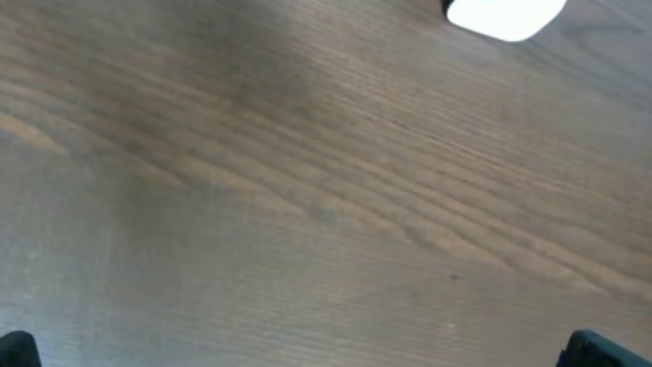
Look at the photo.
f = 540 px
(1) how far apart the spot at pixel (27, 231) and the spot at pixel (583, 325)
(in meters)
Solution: I'd say 0.430 m.
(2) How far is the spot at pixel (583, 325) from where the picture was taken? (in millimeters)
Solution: Somewhere near 458 mm.
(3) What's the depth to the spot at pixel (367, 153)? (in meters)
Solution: 0.410 m or so.
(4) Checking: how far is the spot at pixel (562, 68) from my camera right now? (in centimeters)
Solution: About 51.4 cm from the camera.
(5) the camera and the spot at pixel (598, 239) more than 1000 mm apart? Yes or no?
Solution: no
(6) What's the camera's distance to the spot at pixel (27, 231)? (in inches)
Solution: The depth is 12.1 in.
